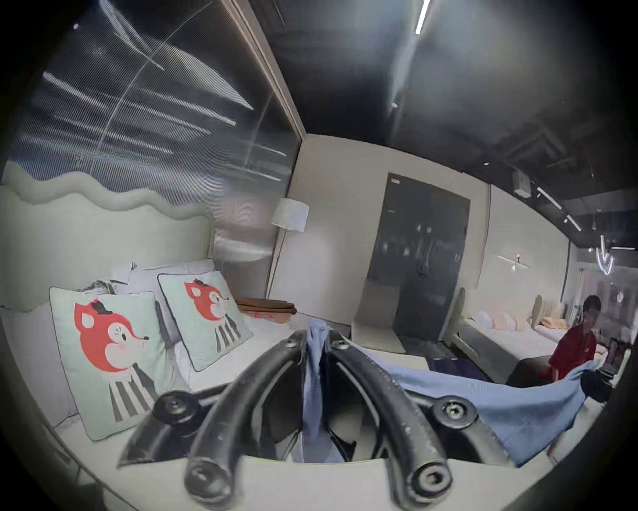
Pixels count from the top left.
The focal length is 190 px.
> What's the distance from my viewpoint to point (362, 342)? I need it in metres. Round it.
1.30 m.
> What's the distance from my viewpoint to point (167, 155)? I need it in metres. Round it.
0.70 m.
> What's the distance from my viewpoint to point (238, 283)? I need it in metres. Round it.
1.84 m.
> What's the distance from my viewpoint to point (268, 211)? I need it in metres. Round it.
2.24 m.
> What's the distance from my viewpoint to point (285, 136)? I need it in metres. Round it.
2.10 m.
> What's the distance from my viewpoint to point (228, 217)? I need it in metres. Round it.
1.47 m.
